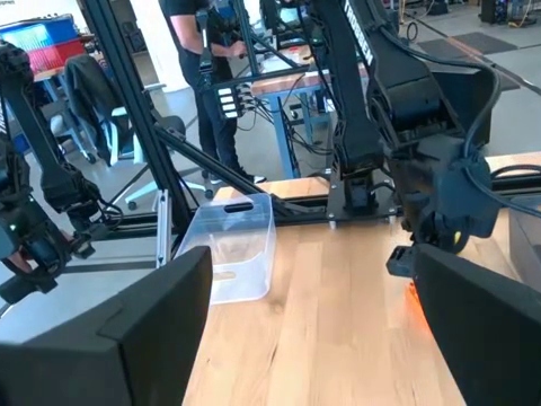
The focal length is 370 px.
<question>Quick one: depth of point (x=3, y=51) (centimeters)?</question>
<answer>62.0 centimeters</answer>
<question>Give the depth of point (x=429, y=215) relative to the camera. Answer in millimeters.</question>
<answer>385 millimeters</answer>
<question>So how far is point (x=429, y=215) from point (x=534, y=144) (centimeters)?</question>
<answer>269.6 centimeters</answer>
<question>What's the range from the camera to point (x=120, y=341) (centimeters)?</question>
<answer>5.7 centimeters</answer>
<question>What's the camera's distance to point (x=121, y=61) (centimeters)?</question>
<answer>59.6 centimeters</answer>
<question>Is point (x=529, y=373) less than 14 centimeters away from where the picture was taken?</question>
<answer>yes</answer>
